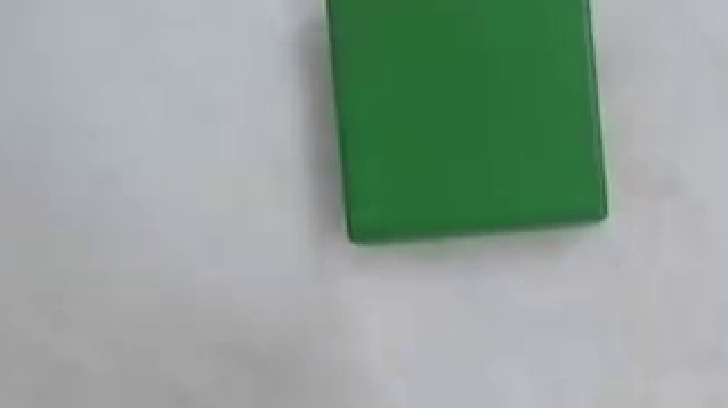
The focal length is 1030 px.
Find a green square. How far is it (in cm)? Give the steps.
Position in the image: (468, 99)
Opposite edges: (336, 114), (596, 90)
Span in pixels = √((596 - 336)² + (114 - 90)²) = 261 px
Real span ≈ 3.4 cm
Distance = focal length × real span / span in pixels = 1030 × 3.4 / 261 = 13.4 cm
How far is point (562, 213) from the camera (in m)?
0.14
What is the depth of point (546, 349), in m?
0.15
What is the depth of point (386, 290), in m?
0.15
